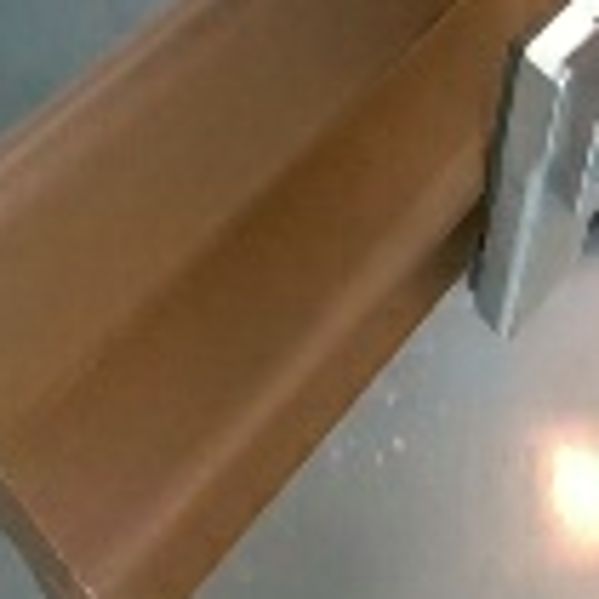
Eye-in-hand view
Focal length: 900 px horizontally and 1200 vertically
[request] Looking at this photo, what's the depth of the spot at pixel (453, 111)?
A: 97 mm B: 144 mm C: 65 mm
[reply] B
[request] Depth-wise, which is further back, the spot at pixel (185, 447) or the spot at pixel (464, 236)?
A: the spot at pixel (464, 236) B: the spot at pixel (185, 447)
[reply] A
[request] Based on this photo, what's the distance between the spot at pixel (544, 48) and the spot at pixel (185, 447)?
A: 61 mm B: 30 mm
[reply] A
